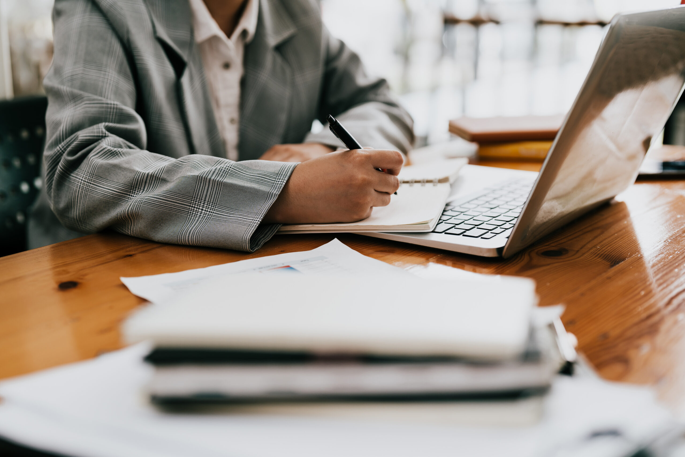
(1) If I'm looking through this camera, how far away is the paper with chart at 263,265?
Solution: The camera is 0.600 m from the paper with chart at 263,265.
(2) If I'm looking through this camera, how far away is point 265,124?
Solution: The camera is 1.041 m from point 265,124.
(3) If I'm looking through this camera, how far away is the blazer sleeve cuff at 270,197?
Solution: The camera is 0.668 m from the blazer sleeve cuff at 270,197.
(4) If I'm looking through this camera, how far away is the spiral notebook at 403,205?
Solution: The camera is 0.726 m from the spiral notebook at 403,205.
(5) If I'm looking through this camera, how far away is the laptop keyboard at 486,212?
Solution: The camera is 0.709 m from the laptop keyboard at 486,212.
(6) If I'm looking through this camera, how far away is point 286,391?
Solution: The camera is 0.379 m from point 286,391.
